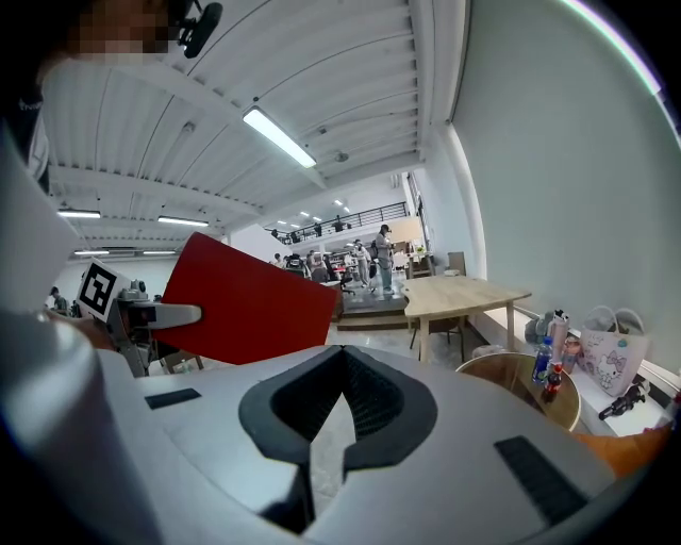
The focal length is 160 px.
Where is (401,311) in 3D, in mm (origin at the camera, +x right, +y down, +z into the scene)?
(1028, 746, 2562)

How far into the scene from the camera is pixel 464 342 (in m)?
1.498

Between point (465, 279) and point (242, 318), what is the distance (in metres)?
1.811

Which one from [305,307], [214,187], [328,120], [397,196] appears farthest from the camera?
[397,196]

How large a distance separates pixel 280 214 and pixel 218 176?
1.779m

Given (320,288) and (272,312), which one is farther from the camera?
(320,288)

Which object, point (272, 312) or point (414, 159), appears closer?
point (272, 312)

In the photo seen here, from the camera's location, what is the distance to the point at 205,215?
326.4 centimetres

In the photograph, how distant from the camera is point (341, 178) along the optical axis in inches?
117.42

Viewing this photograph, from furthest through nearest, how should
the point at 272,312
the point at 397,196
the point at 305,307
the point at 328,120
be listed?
the point at 397,196 > the point at 328,120 > the point at 305,307 > the point at 272,312

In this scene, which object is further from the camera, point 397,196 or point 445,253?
point 397,196

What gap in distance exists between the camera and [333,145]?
211.3 cm

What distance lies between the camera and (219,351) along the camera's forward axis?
0.200m

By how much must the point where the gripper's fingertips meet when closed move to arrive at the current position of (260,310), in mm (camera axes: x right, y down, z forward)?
(-126, 18, 138)

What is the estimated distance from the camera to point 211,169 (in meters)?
1.928

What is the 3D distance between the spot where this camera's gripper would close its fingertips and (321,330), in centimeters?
21.2

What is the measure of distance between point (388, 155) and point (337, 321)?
321.4 centimetres

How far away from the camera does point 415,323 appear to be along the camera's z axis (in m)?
2.089

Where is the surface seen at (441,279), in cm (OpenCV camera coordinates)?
(114.9, 14.1, 166.5)

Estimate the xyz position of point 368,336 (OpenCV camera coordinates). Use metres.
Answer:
(0.418, 1.041, 2.266)

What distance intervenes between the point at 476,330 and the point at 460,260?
0.916 meters

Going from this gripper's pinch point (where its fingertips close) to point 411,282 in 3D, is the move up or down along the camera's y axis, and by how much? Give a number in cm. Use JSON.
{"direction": "down", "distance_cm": 13.5}

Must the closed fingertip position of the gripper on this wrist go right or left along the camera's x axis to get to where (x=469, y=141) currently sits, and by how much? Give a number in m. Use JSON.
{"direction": "right", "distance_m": 1.332}

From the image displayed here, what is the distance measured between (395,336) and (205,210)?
470.4 centimetres

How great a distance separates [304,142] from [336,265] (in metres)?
2.935

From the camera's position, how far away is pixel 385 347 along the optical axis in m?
1.897

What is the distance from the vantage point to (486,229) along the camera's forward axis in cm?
126.6
